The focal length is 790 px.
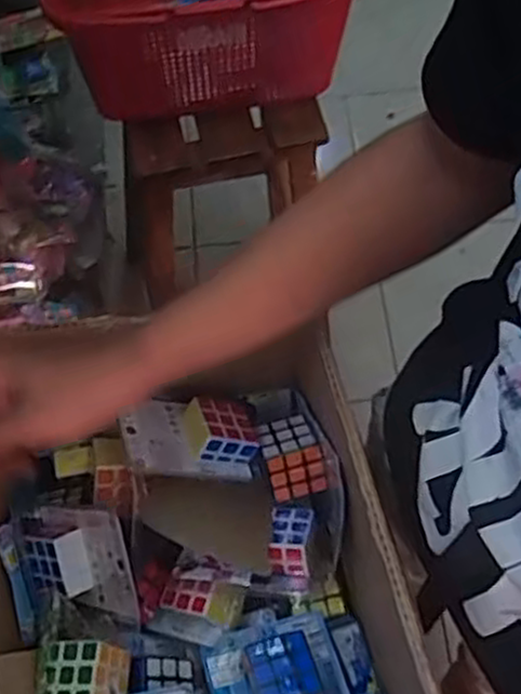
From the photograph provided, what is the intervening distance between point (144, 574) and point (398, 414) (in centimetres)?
29.0

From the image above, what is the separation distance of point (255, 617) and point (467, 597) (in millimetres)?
295

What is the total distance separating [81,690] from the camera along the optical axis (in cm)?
60.3

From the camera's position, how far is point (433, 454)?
503mm

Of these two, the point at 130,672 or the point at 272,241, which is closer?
the point at 272,241

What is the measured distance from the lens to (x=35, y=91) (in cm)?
166.7

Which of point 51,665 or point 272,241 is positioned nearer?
point 272,241

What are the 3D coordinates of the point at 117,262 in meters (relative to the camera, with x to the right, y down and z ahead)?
(-0.318, -0.188, 1.722)

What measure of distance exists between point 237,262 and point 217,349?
59 mm

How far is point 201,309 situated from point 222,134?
633 millimetres

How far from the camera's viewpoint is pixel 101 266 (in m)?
1.688

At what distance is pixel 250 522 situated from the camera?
2.213 ft

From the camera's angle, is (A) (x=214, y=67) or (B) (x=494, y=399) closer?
(B) (x=494, y=399)

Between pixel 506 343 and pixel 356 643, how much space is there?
391 millimetres

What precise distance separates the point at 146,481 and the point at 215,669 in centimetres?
18.4

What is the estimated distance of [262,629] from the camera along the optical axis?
71.7 centimetres

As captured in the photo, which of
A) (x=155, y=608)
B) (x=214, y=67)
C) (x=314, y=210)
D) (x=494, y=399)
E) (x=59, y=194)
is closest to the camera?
(x=494, y=399)

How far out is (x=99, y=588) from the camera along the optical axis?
0.682m

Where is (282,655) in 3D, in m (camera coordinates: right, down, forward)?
(0.016, 0.251, 0.657)

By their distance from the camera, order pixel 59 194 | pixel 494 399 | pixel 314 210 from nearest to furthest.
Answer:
pixel 494 399 < pixel 314 210 < pixel 59 194

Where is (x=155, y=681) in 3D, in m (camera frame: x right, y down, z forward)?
(-0.087, 0.273, 0.651)

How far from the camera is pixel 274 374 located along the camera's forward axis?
76.0 cm

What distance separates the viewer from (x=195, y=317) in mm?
511
